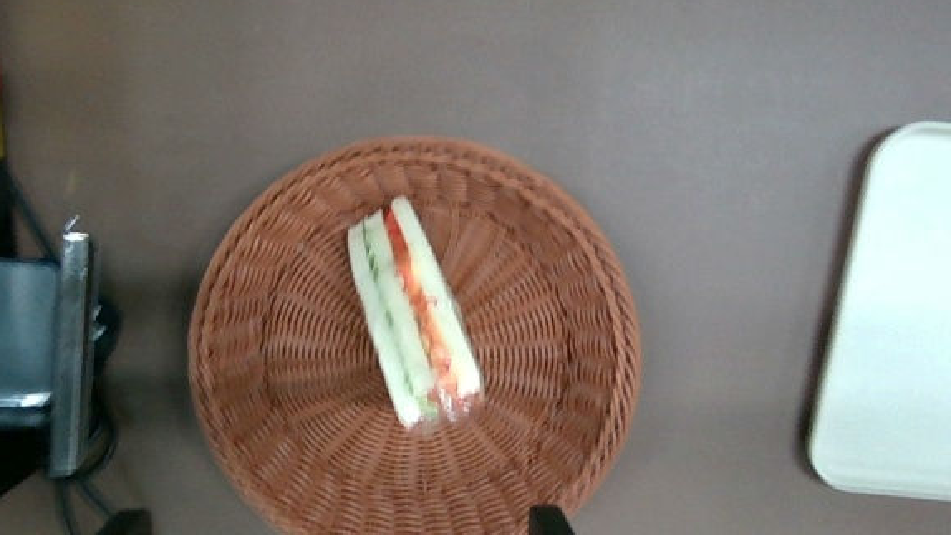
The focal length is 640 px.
Would you say the sandwich is less than 45 cm from the gripper's fingertips?

Yes

Which side of the fingers is the basket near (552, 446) on, and how far over? Answer in centimetres.

Right: 10.4 cm

Is the basket beyond where the jaws end up after a 50 cm advance along their pointing direction?

No

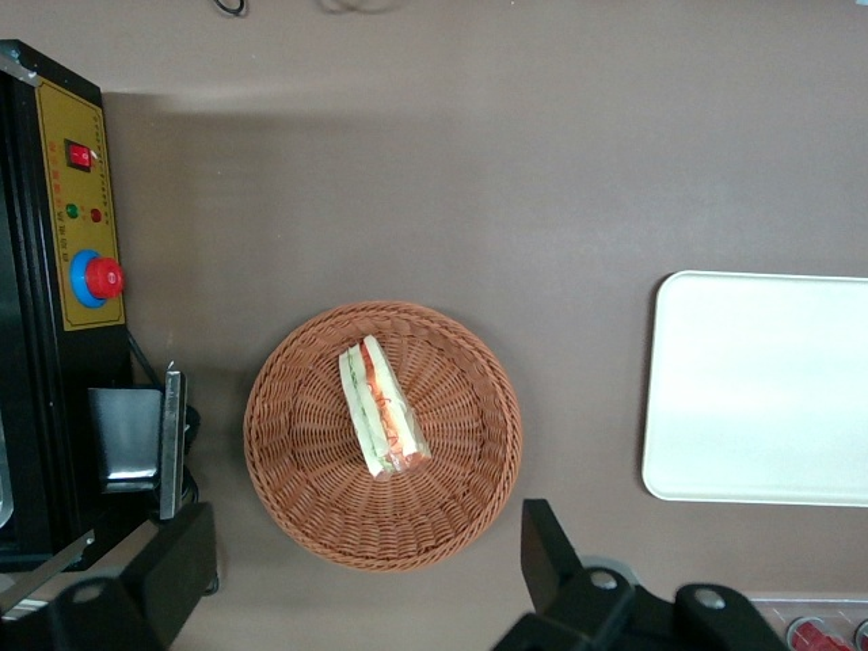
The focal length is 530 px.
Would you say the sandwich is less than 20 cm from the gripper's fingertips?

No

